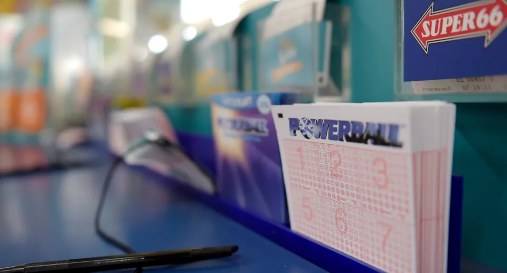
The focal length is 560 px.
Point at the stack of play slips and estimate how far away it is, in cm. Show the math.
Pixel: (371, 179)
Opposite edges: (273, 106), (447, 237)
Size in pixels = sqrt((447 - 273)^2 + (237 - 106)^2) = 218 px
Real size: about 11.3 cm
Distance from the camera = focal length * real size / size in pixels = 560 * 11.3 / 218 = 29.0 cm
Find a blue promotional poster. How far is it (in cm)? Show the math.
Pixel: (249, 151)
Opposite edges: (242, 93), (257, 215)
Size in pixels = sqrt((257 - 242)^2 + (215 - 93)^2) = 123 px
Real size: about 9.0 cm
Distance from the camera = focal length * real size / size in pixels = 560 * 9.0 / 123 = 41.0 cm
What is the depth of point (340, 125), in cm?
30.5
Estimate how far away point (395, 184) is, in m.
0.281
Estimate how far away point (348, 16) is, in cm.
40.8
